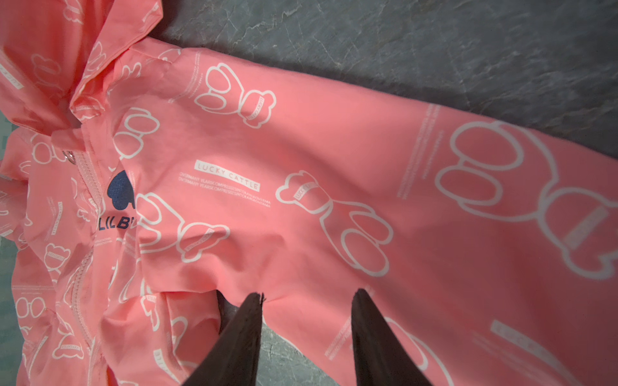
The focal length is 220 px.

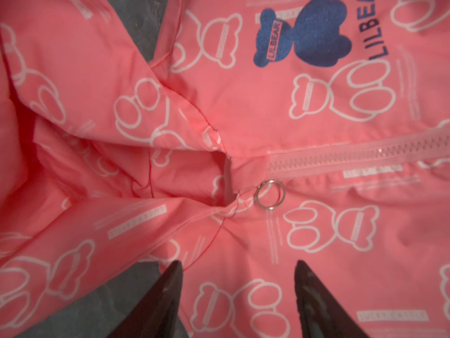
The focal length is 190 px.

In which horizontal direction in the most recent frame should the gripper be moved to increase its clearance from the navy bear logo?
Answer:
left
